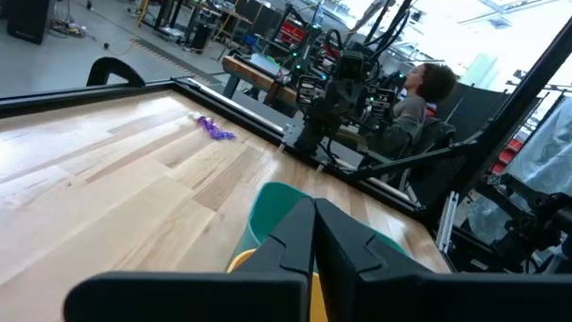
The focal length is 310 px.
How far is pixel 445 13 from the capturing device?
454.6 cm

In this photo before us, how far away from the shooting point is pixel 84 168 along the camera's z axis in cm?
35.9

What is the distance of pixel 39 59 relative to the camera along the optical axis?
2568 mm

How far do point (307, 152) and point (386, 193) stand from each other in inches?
9.27

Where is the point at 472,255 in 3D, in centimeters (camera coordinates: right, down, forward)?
(48.0, 24.3, 77.1)

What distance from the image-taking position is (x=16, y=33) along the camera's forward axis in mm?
2743

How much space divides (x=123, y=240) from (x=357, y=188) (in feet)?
1.91

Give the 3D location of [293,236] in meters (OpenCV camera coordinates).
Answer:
(0.002, 0.018, 0.073)

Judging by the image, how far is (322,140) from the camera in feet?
2.53

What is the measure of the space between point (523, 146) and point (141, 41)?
195.56 inches

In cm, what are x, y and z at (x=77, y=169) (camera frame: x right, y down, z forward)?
(-24.1, 0.9, 35.2)

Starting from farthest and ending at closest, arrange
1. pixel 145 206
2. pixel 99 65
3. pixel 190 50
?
pixel 190 50
pixel 99 65
pixel 145 206

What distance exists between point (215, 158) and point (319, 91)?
23.7cm

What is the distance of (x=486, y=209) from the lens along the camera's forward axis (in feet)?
8.52

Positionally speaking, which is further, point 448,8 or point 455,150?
point 448,8

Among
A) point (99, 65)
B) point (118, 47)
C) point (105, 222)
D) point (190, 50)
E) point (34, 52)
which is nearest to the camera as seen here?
point (105, 222)

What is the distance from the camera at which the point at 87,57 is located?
122.29 inches

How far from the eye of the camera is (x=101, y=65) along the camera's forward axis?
59.0cm

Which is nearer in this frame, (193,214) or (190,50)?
(193,214)

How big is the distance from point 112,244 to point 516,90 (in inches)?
32.00

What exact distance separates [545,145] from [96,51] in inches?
177.71

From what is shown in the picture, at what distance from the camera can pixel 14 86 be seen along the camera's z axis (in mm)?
2058

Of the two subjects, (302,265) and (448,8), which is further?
(448,8)
